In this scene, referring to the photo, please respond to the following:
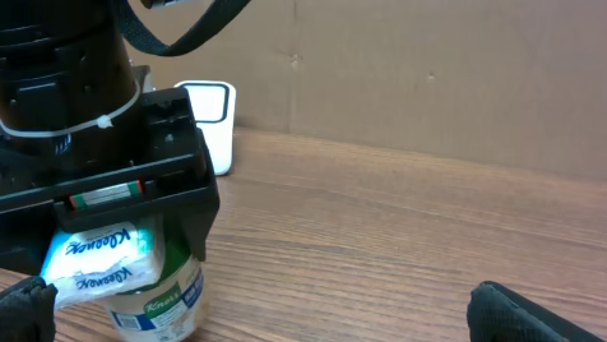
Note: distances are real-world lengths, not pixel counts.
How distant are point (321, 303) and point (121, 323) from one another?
0.16 meters

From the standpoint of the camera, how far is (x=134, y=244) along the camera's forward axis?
0.18 metres

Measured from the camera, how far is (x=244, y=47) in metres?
0.61

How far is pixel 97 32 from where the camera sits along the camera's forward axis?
14.4 cm

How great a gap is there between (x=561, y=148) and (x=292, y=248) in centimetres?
41.1

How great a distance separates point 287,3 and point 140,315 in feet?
1.54

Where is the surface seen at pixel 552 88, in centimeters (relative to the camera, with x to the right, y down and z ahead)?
(31.9, -10.6, 54.9)

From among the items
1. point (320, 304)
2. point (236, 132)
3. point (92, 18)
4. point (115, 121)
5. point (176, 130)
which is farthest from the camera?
point (236, 132)

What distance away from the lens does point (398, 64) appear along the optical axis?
578mm

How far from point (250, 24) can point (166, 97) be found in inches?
16.70

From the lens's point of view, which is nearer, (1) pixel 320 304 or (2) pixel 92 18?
(2) pixel 92 18

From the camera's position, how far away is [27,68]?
13.5 cm

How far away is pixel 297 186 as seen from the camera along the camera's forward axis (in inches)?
20.21

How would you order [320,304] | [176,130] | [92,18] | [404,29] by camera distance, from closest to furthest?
[92,18] → [176,130] → [320,304] → [404,29]

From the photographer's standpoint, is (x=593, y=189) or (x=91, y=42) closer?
(x=91, y=42)

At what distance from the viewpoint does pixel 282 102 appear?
0.64 meters

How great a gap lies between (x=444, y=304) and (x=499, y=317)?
11.54 inches

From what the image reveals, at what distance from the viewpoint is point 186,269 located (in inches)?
9.27

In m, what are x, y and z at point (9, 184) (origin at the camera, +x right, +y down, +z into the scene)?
(-0.122, 0.006, 0.163)

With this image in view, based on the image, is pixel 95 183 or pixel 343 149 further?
pixel 343 149

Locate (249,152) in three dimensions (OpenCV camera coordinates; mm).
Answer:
(-78, -27, 589)

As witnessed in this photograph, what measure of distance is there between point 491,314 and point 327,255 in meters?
0.31

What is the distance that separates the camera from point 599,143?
1.859 ft
